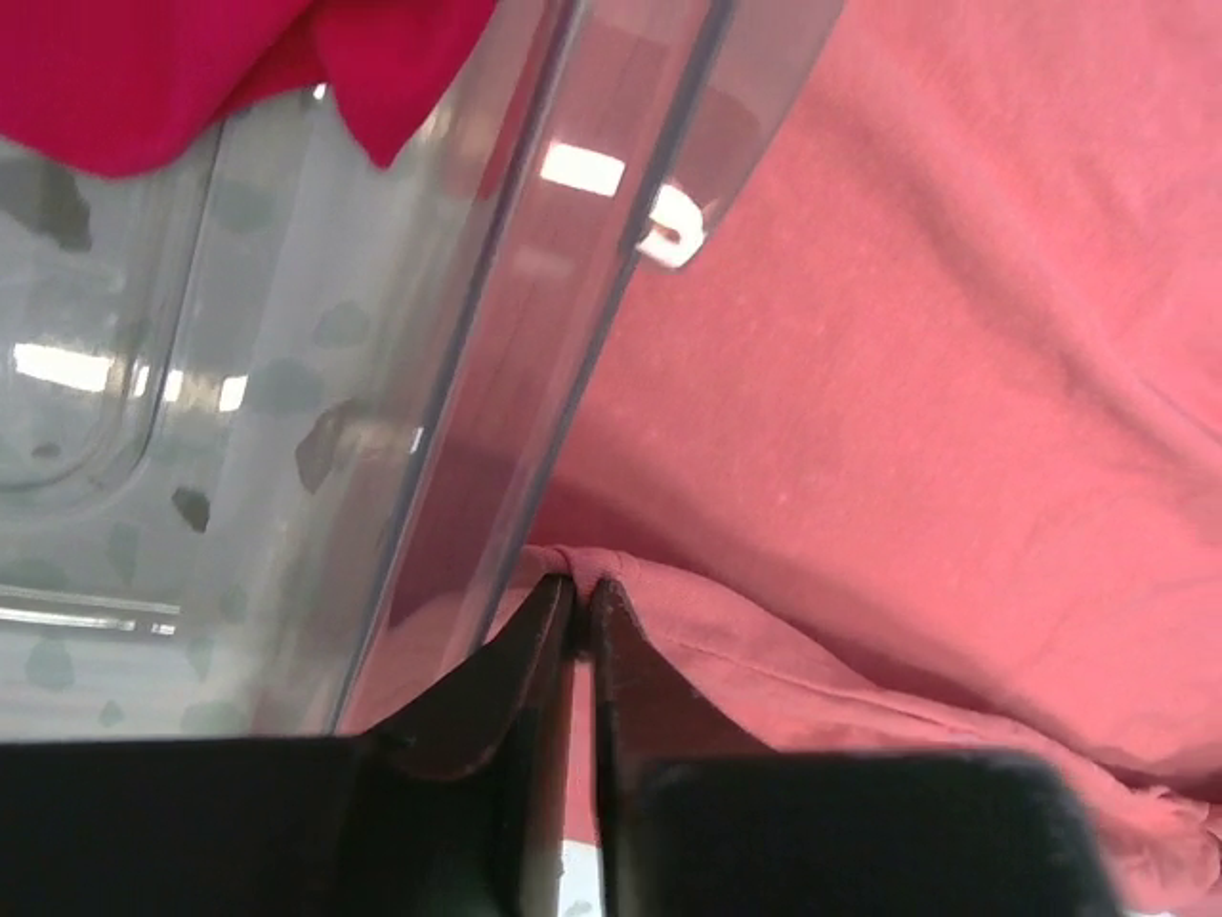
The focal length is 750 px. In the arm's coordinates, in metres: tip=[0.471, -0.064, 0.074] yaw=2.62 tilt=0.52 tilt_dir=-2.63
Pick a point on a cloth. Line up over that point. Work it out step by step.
Cloth: at (125, 81)
Where the gripper would land: (528, 472)
Gap right in the image ≈ -0.073 m
Gap up in the image ≈ 0.092 m
Image right, in the arm's axes = (cos(yaw), sin(yaw)) = (cos(2.62), sin(2.62)) = (-0.867, 0.498)
Image up, in the arm's axes = (-sin(yaw), cos(yaw)) = (-0.498, -0.867)
Move = gap right * image right + gap up * image up = -0.073 * (-0.867, 0.498) + 0.092 * (-0.498, -0.867) = (0.017, -0.116) m
Goal = tip + move = (0.471, -0.064) + (0.017, -0.116) = (0.488, -0.180) m
Length of the move = sqrt(0.017^2 + (-0.116)^2) = 0.117 m
Lined up before moving (within 0.02 m)? 0.117 >= 0.02, so no
